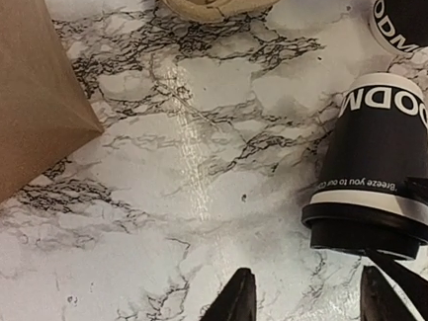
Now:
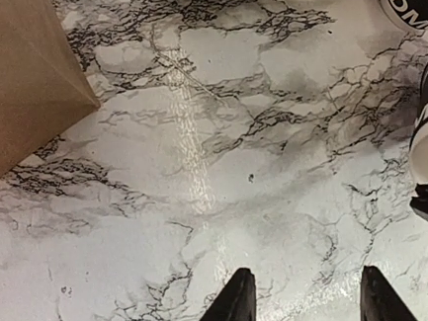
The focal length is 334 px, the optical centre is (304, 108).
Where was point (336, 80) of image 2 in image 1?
[325, 105]
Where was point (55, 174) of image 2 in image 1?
[63, 193]
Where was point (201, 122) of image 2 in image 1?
[197, 147]
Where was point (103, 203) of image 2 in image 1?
[107, 220]
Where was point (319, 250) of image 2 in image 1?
[309, 265]
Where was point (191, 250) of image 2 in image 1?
[188, 264]
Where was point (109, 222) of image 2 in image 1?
[112, 238]
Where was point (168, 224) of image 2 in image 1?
[167, 240]
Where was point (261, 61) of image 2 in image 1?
[253, 88]
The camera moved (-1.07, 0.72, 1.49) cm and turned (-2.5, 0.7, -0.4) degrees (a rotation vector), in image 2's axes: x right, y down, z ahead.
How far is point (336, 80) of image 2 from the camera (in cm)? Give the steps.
Match in image 1: (325, 105)
Lens distortion: small
Without the rotation = (325, 105) rotated by (2.5, -0.7, 0.4) degrees = (321, 91)
Parallax in x = 321 − 336 = -15 px
Pixels from centre = 321 − 304 = 17 px
Depth = (focal length × move right − pixels from centre × move ahead) ÷ parallax = (334 × (-1.07) − 17 × 1.49) ÷ (-15) = (-357.38 − 25.33) ÷ (-15) = -382.71 ÷ (-15) = 25.5 cm
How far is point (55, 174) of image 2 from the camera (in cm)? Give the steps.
Match in image 1: (63, 193)
Lens distortion: too large to triangulate
Depth ≈ 16.0 cm
